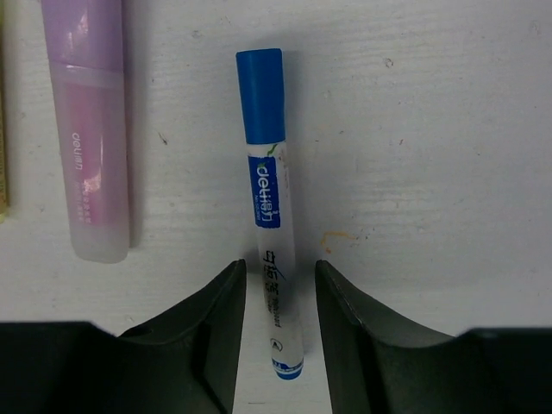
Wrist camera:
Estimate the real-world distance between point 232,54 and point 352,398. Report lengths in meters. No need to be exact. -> approximately 0.11 meters
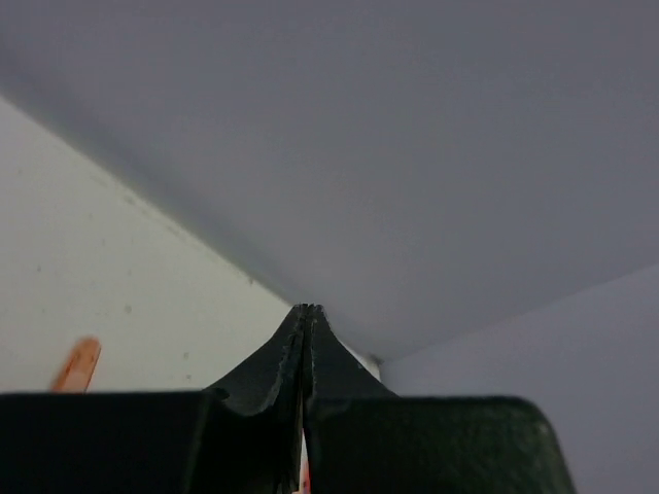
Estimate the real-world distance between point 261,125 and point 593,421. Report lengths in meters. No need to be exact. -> approximately 0.76 meters
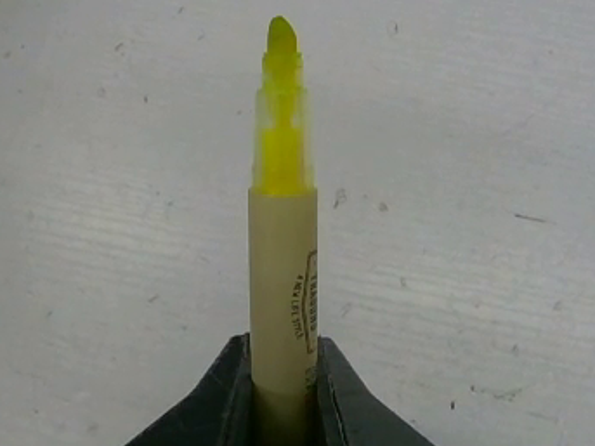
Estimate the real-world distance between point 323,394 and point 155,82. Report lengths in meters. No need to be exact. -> approximately 0.17 meters
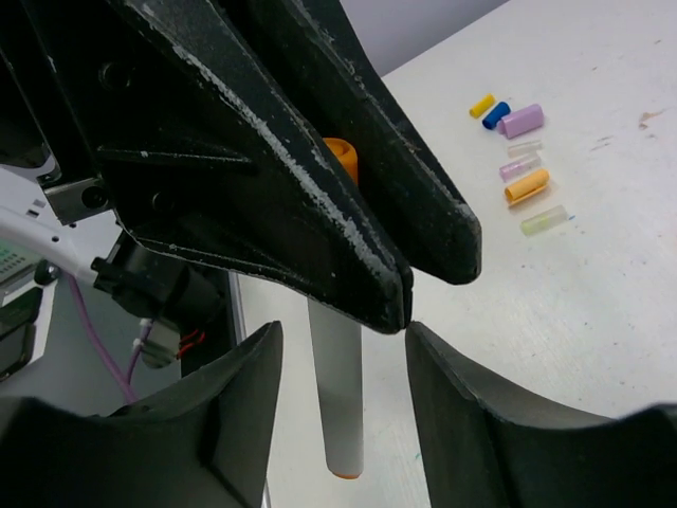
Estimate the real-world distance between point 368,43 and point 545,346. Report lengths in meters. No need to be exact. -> approximately 0.50 meters
